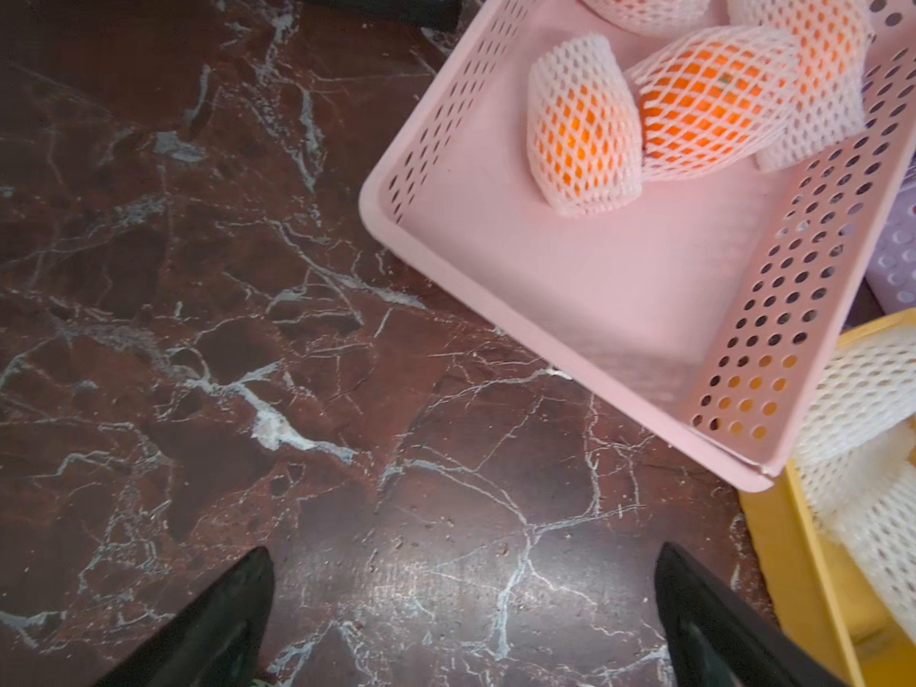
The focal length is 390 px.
Which horizontal and vertical shift centers the end effector on the smooth yellow tray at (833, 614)?

right 21.4 cm, down 14.3 cm

Does the pink basket at (684, 299) lie on the left-hand or right-hand side of the gripper?

right

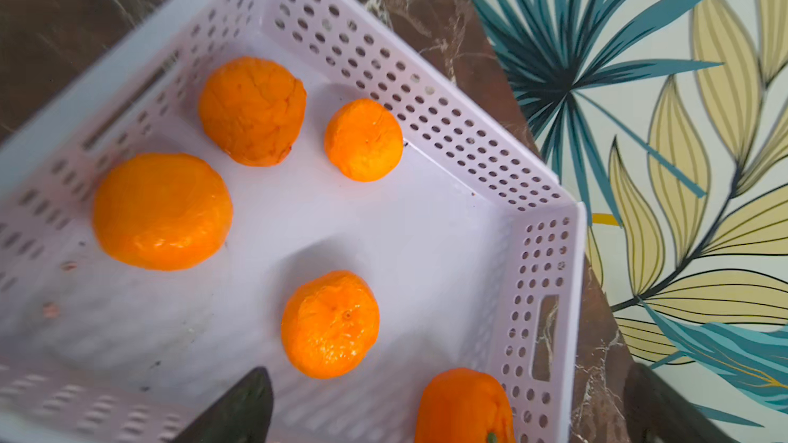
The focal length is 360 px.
Does the bare orange at (330, 313) lie on the left-hand or right-hand side of the gripper?

left

